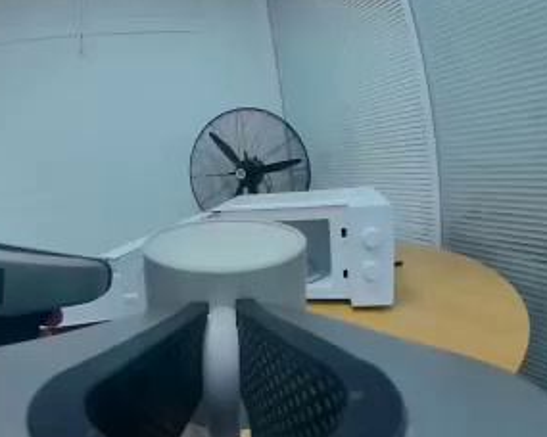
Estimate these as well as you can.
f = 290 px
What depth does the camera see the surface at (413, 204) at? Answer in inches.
46.3 in
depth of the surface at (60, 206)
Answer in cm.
159.0 cm
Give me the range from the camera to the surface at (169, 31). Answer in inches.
67.1 in
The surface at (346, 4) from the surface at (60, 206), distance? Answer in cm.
206.8 cm
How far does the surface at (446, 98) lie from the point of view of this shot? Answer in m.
0.919 m
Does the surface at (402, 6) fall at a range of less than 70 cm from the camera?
No
